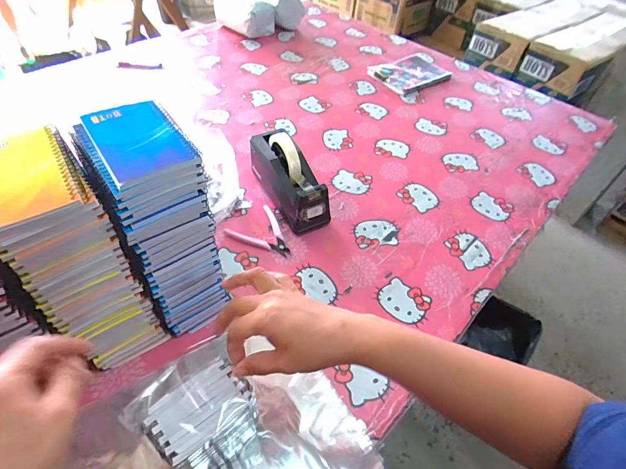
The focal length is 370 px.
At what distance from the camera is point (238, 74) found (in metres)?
1.055

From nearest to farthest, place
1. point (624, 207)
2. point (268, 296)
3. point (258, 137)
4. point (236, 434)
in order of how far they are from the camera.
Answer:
point (268, 296), point (236, 434), point (258, 137), point (624, 207)

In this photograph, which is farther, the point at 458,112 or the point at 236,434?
the point at 458,112

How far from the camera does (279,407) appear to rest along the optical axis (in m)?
0.477

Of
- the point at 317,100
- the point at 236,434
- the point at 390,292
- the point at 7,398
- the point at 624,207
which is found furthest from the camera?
the point at 624,207

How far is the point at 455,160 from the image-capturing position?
0.851 meters

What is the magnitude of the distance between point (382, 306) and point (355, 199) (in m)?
0.243

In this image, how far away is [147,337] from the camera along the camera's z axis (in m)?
0.506

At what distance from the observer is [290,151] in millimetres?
650

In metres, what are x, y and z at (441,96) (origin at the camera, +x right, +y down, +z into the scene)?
(0.372, -0.399, 1.056)

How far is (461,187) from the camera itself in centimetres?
79.0

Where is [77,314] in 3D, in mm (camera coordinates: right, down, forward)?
(-264, 90, 410)

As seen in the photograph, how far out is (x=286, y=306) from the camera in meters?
0.303

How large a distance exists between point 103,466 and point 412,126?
0.895 metres

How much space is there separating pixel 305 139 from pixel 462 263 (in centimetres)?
45.4

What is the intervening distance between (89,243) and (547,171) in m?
0.914

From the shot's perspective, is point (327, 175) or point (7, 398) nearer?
point (7, 398)

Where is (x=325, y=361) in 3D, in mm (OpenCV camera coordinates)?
(10, 102, 293)

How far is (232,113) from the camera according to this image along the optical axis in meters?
0.920

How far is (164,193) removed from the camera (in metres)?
0.377

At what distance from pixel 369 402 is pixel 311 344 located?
0.845 ft

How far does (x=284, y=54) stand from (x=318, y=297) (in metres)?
0.879

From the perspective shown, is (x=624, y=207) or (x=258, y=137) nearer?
(x=258, y=137)
